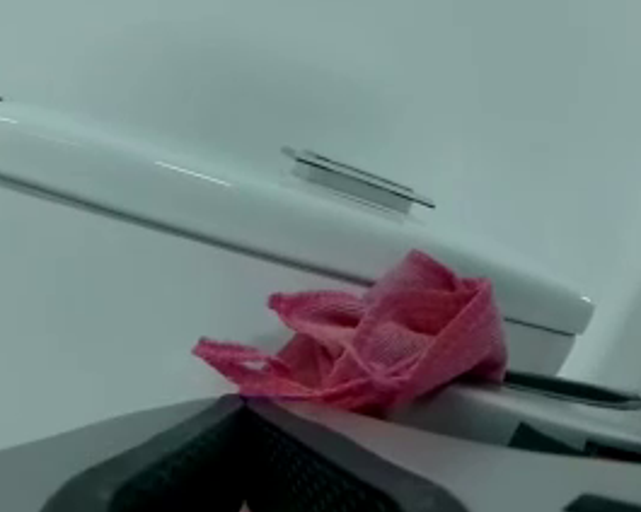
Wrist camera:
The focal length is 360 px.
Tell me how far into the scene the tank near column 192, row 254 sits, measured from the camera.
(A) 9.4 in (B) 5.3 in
(B)
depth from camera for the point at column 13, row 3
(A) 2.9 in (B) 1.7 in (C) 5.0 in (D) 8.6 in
(D)
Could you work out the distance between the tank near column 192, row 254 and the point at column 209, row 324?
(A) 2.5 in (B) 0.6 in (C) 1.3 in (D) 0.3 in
(C)
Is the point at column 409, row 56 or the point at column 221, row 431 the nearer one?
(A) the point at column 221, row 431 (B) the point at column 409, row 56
(A)
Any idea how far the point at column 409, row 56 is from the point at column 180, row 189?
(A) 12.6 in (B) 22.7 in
(A)
